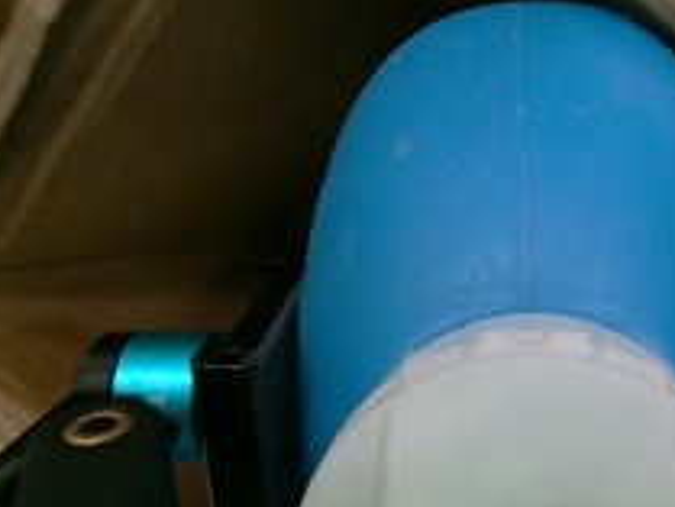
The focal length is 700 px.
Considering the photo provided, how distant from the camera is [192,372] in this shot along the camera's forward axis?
0.085m

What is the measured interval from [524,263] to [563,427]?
2.2 cm

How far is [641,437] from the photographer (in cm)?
5.6

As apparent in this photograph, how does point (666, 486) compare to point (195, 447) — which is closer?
point (666, 486)

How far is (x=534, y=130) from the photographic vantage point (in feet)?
0.270

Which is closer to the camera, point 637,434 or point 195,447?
point 637,434

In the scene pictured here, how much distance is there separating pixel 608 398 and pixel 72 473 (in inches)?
1.96

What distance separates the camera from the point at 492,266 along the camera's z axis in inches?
2.99

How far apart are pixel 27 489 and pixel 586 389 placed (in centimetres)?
5.1

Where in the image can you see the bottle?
(544,314)

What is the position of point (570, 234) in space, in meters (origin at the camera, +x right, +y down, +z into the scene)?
(0.026, -0.002, 0.076)

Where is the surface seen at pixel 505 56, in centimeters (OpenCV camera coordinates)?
(2.2, -2.6, 9.0)

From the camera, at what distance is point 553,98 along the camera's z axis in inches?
3.33

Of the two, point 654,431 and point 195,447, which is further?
point 195,447

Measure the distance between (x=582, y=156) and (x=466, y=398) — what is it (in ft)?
0.115

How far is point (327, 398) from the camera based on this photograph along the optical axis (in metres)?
0.085

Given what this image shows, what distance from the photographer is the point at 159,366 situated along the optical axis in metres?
0.086

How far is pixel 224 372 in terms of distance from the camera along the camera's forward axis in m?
0.083
